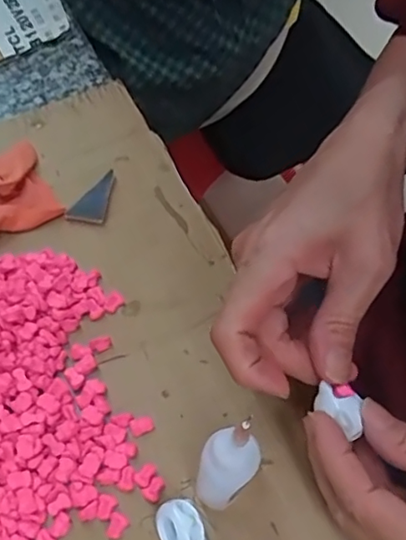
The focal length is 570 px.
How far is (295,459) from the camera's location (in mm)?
271

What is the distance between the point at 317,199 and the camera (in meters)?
0.253

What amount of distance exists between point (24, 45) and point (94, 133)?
11.6 centimetres

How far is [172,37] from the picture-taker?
588 mm

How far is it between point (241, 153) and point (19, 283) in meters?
0.512

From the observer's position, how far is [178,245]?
34.0 centimetres

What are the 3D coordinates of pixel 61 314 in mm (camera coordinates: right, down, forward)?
(-77, 25, 303)

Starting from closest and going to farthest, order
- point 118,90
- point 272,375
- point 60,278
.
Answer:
point 272,375 → point 60,278 → point 118,90

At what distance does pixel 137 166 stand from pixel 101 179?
0.026 meters

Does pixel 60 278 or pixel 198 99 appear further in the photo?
pixel 198 99

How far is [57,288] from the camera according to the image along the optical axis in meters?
0.312

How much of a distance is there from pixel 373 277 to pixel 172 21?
1.370 ft

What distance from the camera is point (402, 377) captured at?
388mm

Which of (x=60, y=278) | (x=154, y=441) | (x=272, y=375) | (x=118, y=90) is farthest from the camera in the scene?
(x=118, y=90)

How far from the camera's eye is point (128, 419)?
0.277 m

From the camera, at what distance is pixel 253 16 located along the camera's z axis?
612 mm

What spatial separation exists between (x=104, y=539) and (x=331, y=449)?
0.114 metres

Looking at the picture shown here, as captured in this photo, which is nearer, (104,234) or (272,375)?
(272,375)

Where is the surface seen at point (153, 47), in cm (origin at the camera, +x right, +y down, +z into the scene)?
(-4.9, -21.0, 59.3)

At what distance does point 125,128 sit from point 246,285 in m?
0.190

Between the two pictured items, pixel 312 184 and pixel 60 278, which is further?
pixel 60 278

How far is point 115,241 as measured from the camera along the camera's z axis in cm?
33.9

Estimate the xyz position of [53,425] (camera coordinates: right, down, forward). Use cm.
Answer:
(-7.4, 7.7, 27.0)
